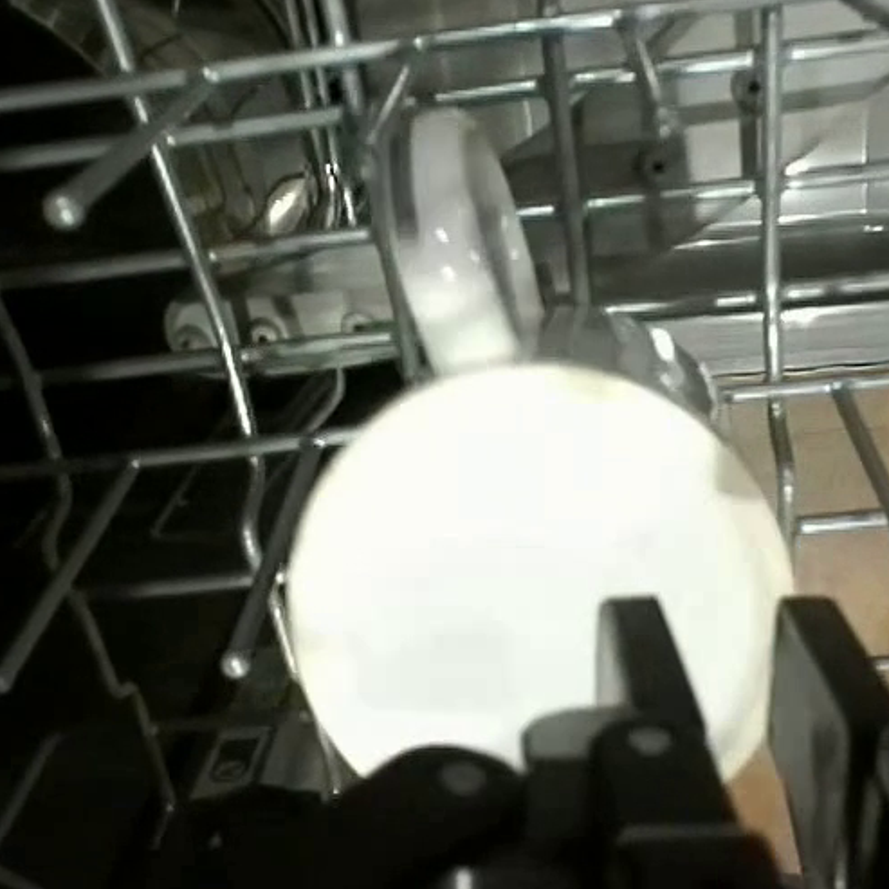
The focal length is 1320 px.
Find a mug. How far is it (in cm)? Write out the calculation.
Location: (538, 493)
Endpoints: (359, 432), (771, 510)
Span in the image = sqrt((771 - 359)**2 + (510 - 432)**2) = 419 px
True span ~ 6.0 cm
Distance = focal length * true span / span in the image = 1320 * 6.0 / 419 = 18.9 cm
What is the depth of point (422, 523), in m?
0.192
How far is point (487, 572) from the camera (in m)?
0.194
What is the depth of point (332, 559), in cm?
19.4
